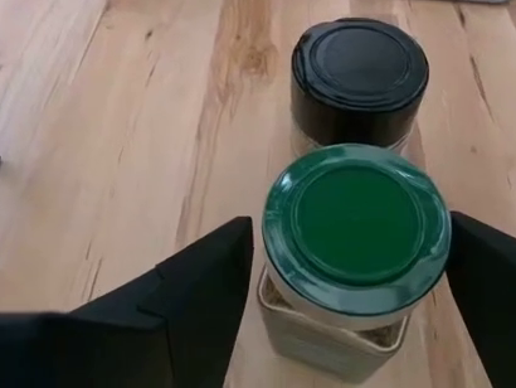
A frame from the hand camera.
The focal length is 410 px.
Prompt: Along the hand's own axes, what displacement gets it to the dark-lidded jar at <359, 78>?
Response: 0 cm to the right, 4 cm up and 3 cm forward, gripper frame.

